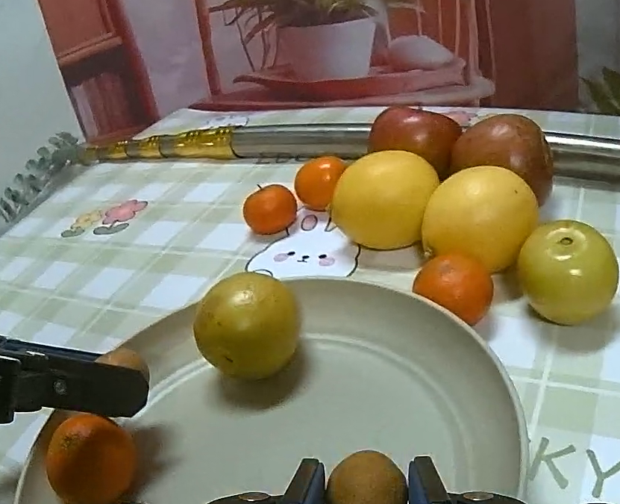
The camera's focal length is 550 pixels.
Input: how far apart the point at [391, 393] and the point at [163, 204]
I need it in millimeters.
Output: I'd say 302mm.
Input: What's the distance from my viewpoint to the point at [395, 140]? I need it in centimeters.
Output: Around 33.9cm.
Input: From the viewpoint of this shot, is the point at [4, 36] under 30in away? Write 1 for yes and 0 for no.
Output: 0
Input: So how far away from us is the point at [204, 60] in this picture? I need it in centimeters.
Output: Somewhere near 82.8cm.
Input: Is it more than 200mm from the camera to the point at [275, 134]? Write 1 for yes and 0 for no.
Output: 1
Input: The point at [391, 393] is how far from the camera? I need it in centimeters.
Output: Roughly 22.1cm.
